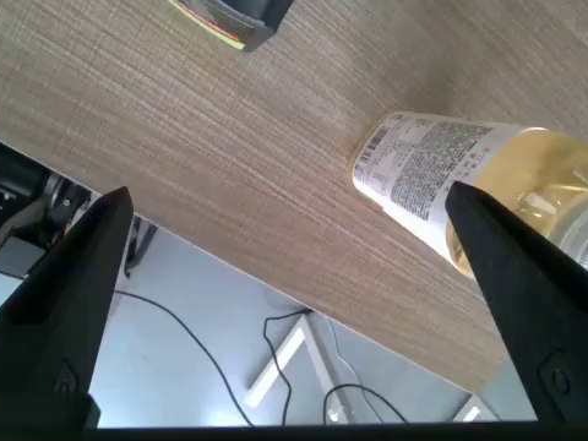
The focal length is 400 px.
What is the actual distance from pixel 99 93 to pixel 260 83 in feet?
0.312

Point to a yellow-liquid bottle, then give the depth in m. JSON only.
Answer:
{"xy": [453, 172], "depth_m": 0.176}

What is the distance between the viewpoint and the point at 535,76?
0.923 feet

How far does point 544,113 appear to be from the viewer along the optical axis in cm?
29.1

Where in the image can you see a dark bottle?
(232, 15)

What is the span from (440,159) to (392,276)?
0.447ft

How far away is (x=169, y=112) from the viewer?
235mm

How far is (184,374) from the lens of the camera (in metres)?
1.154

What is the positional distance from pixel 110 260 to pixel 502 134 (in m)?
0.155

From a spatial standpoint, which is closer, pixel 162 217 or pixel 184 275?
pixel 162 217

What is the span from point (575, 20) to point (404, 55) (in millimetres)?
117

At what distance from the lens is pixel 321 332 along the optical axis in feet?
3.875

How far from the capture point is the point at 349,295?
0.303 meters

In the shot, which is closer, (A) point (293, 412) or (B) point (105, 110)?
(B) point (105, 110)

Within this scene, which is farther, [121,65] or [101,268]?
[121,65]

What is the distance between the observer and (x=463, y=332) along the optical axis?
0.342m

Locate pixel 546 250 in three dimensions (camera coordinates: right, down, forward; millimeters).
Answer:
(57, 7, 96)

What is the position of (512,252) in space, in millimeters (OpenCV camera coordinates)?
(52, 8, 100)

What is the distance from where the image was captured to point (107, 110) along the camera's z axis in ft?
0.742
